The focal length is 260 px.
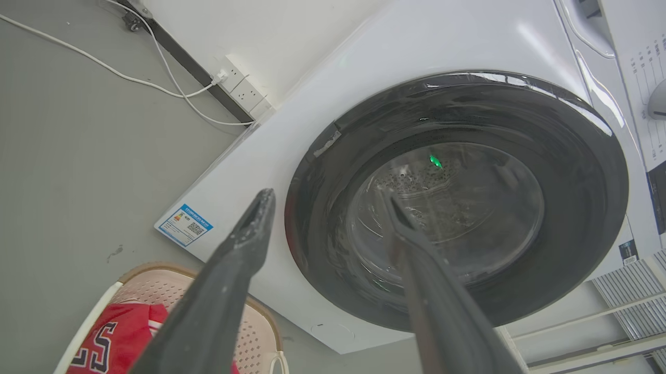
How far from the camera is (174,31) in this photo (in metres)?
0.91

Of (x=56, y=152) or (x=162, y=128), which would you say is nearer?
(x=56, y=152)

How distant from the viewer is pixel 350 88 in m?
0.33

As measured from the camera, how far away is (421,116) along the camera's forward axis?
313 millimetres

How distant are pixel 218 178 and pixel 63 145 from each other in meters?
0.38

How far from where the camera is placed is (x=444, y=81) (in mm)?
286

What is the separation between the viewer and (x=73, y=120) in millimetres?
550

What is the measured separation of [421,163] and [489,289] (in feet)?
0.91

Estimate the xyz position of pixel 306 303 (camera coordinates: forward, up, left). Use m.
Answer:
(0.612, -0.299, 0.061)

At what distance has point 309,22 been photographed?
81.6 centimetres

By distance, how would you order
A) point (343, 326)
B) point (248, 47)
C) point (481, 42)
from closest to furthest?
1. point (481, 42)
2. point (343, 326)
3. point (248, 47)

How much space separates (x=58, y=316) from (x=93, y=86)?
559mm

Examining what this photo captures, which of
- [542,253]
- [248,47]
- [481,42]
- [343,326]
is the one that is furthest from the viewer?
[248,47]

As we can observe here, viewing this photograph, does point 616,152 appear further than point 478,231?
No

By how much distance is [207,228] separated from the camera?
0.51 meters

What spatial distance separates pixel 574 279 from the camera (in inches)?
15.38

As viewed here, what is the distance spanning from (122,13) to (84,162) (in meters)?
0.67

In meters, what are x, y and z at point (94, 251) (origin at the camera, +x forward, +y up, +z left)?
(0.455, -0.134, 0.438)

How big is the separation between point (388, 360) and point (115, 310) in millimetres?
874

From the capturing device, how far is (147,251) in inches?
20.69

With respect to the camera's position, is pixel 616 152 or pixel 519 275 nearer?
pixel 616 152

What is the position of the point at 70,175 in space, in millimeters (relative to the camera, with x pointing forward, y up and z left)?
(490, 8, 524)

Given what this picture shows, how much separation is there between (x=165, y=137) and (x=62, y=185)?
0.29m
